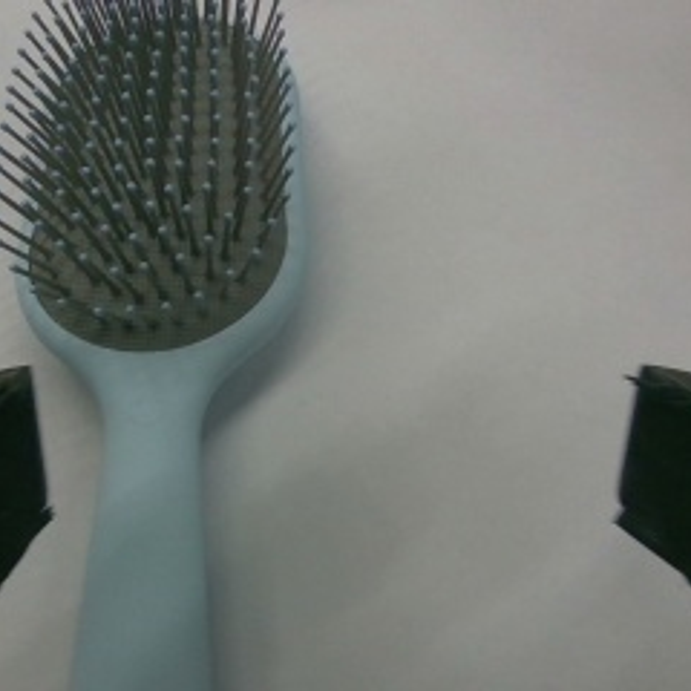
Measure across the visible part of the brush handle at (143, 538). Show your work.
Real span ≈ 2.2 cm
Endpoints: (93, 538), (202, 538)
Apparent span = 202 - 93 = 109 px
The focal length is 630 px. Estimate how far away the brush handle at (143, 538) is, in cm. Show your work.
Depth = focal length * real span / apparent span = 630 * 2.2 / 109 = 12.7 cm
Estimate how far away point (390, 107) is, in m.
0.19
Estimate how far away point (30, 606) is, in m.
0.13
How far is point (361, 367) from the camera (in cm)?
15.4
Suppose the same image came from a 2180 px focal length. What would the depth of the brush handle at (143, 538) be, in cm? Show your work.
Depth = focal length * real span / apparent span = 2180 * 2.2 / 109 = 44.0 cm
